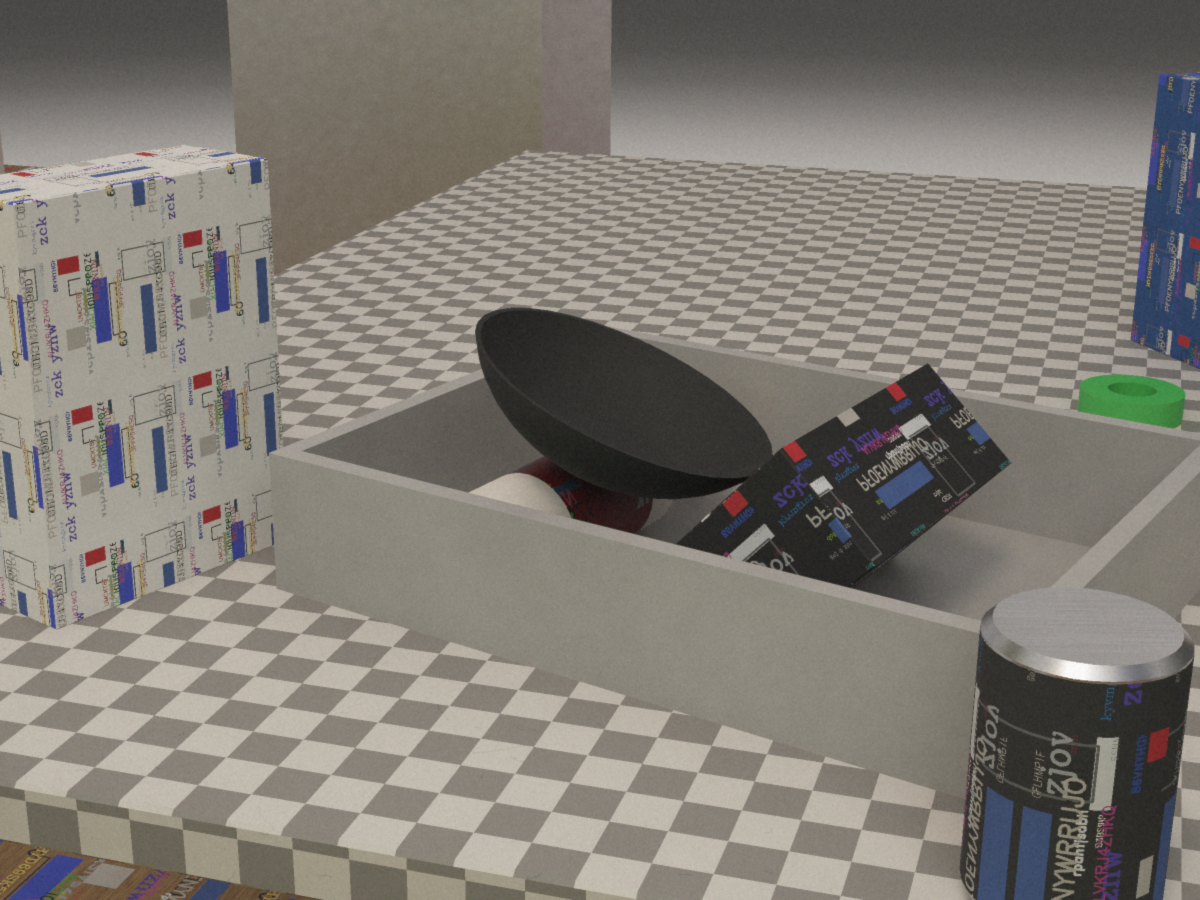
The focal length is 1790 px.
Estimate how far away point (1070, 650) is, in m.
0.618
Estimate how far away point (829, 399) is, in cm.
105.3
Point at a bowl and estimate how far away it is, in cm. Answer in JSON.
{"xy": [616, 406], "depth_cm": 98.6}
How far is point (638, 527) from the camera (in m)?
0.973
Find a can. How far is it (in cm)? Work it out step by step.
Location: (1074, 747)
Endpoints: (970, 738), (1180, 756)
Size in pixels = sqrt((1180 - 970)^2 + (756 - 738)^2) = 211 px
Physical size: about 7.2 cm
Depth = focal length * physical size / size in pixels = 1790 * 7.2 / 211 = 61.1 cm
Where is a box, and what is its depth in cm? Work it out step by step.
Location: (134, 376)
Endpoints: (141, 152), (141, 596)
Size in pixels = 596 - 152 = 444 px
Physical size: about 22.8 cm
Depth = focal length * physical size / size in pixels = 1790 * 22.8 / 444 = 91.9 cm
